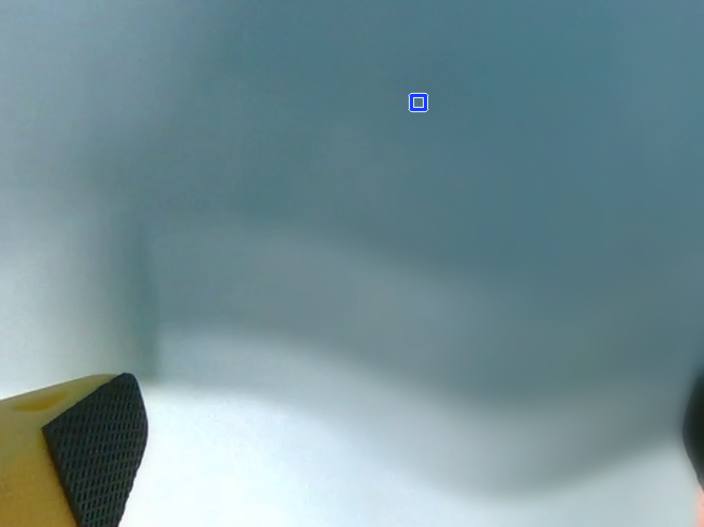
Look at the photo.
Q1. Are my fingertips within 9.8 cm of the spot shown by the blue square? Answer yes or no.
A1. Yes.

